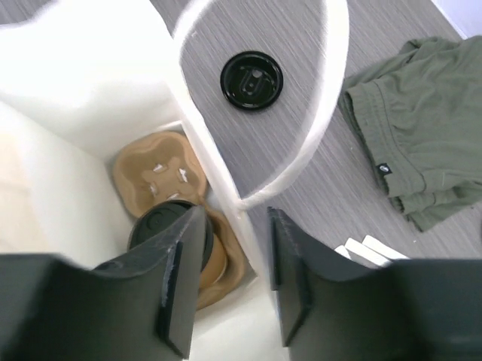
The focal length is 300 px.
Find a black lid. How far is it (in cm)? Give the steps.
Position in the image: (251, 75)
Edges: (221, 80), (282, 80)
Apparent size = 282 - 221 = 61 px
Physical size ≈ 8.8 cm
Depth = focal length × physical size / apparent size = 300 × 8.8 / 61 = 43.3 cm
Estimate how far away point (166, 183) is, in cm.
40.5
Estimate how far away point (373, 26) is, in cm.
46.6
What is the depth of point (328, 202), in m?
0.410
